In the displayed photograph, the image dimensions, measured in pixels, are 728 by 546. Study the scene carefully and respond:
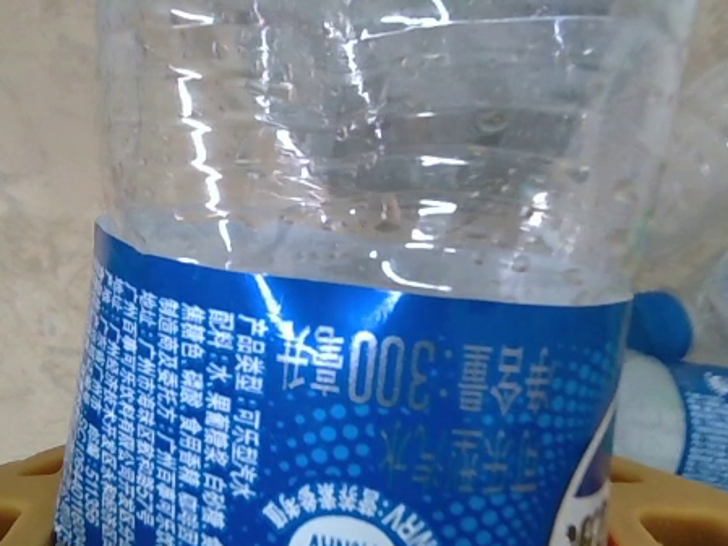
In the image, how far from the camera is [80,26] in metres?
0.396

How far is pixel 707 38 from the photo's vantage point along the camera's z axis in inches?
15.51

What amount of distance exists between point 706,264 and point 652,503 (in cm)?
25.2

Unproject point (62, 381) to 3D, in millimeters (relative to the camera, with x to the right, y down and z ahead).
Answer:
(-149, 53, 309)

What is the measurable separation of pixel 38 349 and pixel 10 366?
1.5cm

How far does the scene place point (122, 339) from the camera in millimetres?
57

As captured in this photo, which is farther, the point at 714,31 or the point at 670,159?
the point at 714,31

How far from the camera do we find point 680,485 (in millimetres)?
79

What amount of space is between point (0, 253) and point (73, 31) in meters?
0.158

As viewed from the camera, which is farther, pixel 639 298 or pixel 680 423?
pixel 639 298

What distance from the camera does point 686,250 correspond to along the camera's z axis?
0.312 m

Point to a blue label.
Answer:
[368,344]

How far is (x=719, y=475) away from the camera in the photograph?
242 millimetres

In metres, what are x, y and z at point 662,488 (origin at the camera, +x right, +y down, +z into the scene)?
(0.035, 0.026, 0.079)

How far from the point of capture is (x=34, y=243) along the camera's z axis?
1.105ft

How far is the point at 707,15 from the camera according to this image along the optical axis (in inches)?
15.77

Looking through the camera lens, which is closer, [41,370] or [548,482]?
[548,482]
